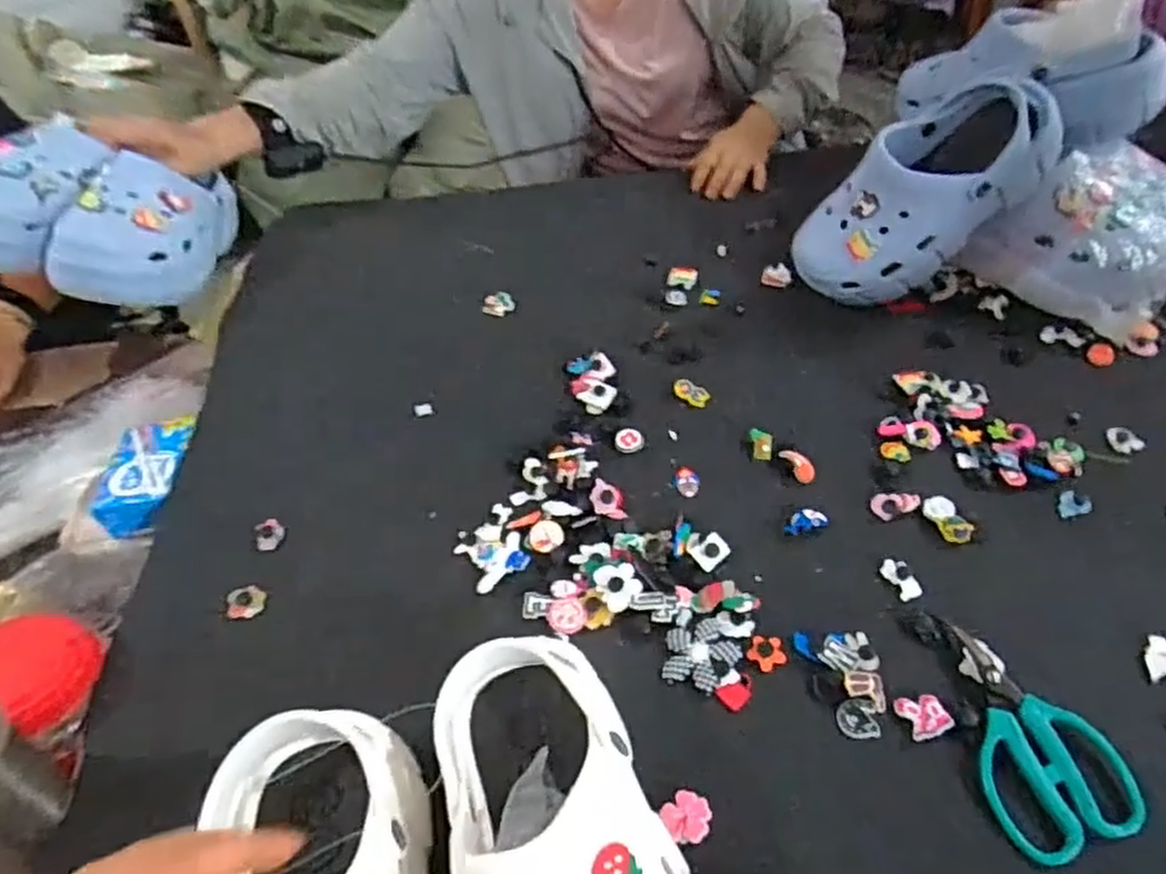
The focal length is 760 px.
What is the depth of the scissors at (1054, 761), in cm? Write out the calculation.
Edges: (940, 620), (1063, 866)
Actual size parallel to the image plane ≈ 16.9 cm
Size in pixels = √((1063 − 940)² + (866 − 620)²) = 275 px
Depth = focal length × actual size ÷ size in pixels = 760 × 16.9 ÷ 275 = 46.7 cm
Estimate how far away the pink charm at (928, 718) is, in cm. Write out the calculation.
Edges: (899, 697), (929, 740)
Actual size parallel to the image plane ≈ 3.3 cm
Size in pixels = √((929 − 899)² + (740 − 697)²) = 52 px
Depth = focal length × actual size ÷ size in pixels = 760 × 3.3 ÷ 52 = 48.2 cm
